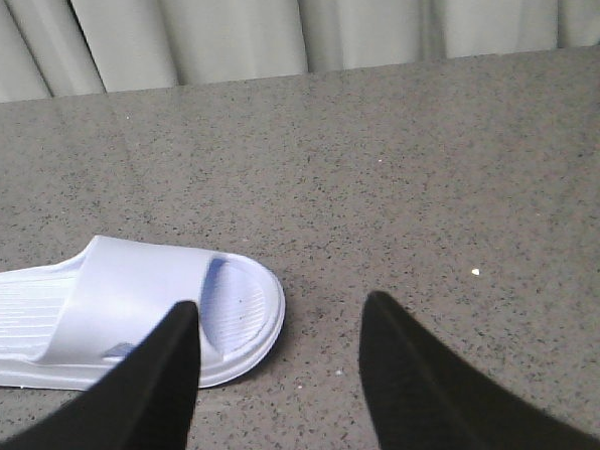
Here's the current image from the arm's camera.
Q: Fingertips to the slipper at pixel (28, 321): how far? [cm] A rough figure will do. Use a full sentence.
A: The distance from the fingertips to the slipper at pixel (28, 321) is 27 cm.
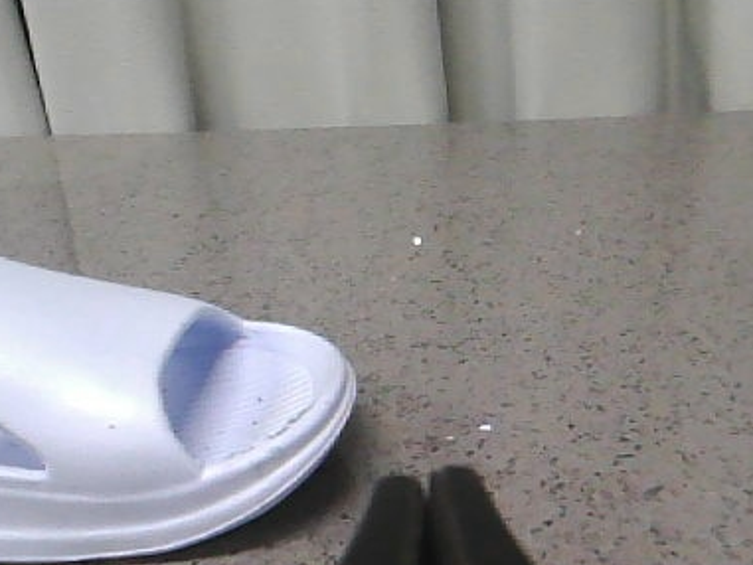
Q: Fingertips to the slipper at pixel (6, 411): how far? [cm] A rough figure will do. Use a full sentence.
A: The distance from the fingertips to the slipper at pixel (6, 411) is 16 cm.
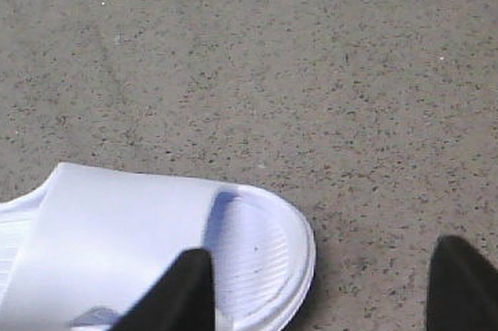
Q: Fingertips to the slipper at pixel (11, 285): how far? [cm] A rough figure will do. Use a full sentence.
A: The distance from the fingertips to the slipper at pixel (11, 285) is 21 cm.
